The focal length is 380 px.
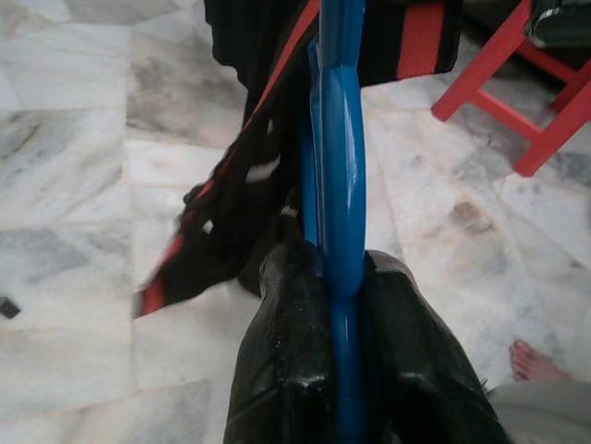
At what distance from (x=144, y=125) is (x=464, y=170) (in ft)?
2.747

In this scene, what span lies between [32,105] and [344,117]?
106.0 centimetres

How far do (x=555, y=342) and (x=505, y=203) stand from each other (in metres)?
0.356

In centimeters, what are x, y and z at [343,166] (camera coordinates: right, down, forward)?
(0.8, -1.1, 7.0)

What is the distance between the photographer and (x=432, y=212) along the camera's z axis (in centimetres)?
93.8

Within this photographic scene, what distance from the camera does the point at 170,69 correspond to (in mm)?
986

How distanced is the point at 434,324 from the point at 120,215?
83.5 centimetres

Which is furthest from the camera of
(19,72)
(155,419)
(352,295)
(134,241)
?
(19,72)

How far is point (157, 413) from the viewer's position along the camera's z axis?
644 millimetres

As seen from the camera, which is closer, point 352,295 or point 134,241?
point 352,295

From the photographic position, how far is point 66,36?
978 millimetres

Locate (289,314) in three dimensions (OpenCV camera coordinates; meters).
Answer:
(-0.002, 0.016, 0.063)

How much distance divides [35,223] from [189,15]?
0.732 m

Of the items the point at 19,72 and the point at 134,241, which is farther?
the point at 19,72

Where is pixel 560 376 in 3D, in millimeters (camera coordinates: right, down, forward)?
(569, 336, 816)

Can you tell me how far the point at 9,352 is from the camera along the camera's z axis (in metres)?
0.648

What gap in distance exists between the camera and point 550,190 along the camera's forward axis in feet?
3.398

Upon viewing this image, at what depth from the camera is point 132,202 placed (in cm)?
81.1

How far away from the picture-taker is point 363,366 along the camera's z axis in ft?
0.226

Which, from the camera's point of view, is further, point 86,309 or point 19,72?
point 19,72

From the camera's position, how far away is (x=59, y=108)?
0.884 metres

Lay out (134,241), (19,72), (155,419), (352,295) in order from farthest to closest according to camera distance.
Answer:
(19,72), (134,241), (155,419), (352,295)

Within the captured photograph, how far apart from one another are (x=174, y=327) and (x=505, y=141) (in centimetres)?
102.1
